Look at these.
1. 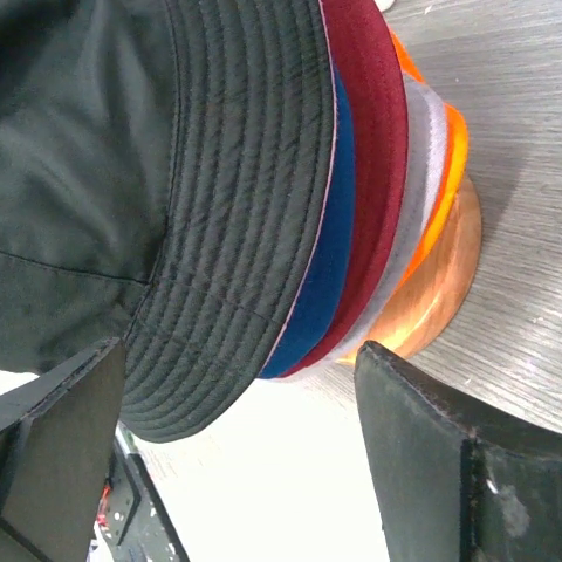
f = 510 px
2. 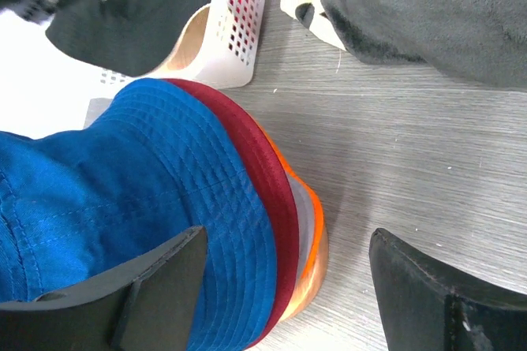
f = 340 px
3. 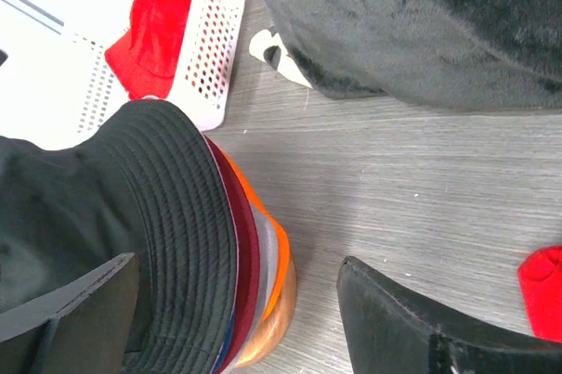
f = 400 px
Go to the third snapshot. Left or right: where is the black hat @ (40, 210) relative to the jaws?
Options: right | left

left

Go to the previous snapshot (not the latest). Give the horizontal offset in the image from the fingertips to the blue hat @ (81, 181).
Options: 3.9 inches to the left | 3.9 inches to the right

3.9 inches to the left

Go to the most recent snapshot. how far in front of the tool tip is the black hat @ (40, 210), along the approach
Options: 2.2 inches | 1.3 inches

2.2 inches

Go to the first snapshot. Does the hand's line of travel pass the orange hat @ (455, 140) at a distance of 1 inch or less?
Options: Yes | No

No

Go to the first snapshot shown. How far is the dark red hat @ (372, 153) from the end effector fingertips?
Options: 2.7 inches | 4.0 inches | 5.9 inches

4.0 inches

